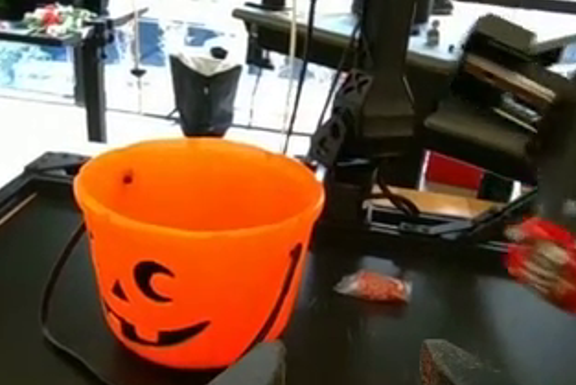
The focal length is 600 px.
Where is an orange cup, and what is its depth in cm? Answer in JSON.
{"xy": [201, 207], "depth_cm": 52.0}
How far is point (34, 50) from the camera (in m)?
3.43
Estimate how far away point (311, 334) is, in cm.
51.0
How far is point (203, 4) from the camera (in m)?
3.36
